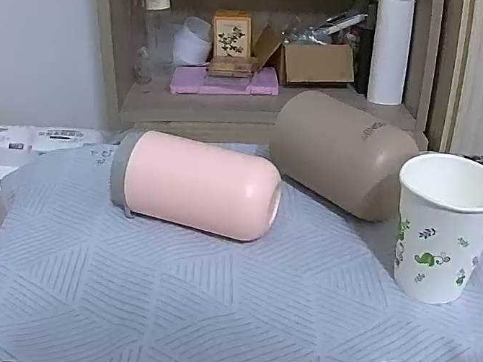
Looking at this picture, how long is the pink cup located at (173, 179)? In millimetres, please. Answer in JSON. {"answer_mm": 122}
What is the true 3D distance from the white cup located at (445, 228) to the white paper roll located at (393, 29)? In millimetres, please. Answer in JSON. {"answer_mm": 580}
Where along the depth axis is the white cup located at (445, 228), counting from the camera? In millimetres, please. Answer in JSON. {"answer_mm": 294}
What's the pink cup located at (173, 179)'s width? In millimetres, please. Answer in JSON. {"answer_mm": 60}
Which one's nearer, the pink cup located at (173, 179) or the white paper roll located at (393, 29)? Answer in JSON. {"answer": "pink cup"}
